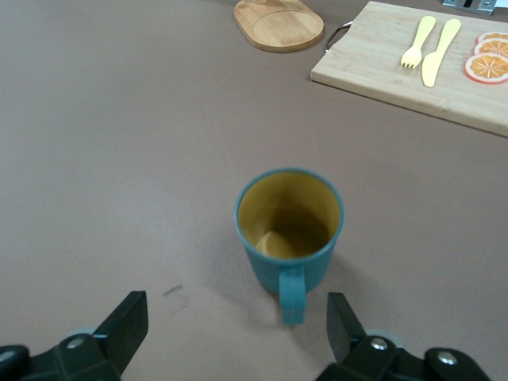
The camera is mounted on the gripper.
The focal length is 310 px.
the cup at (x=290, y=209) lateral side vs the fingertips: Right
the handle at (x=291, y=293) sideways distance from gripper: Right: 3cm
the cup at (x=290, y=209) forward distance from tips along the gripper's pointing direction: 14cm
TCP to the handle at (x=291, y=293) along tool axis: 5cm
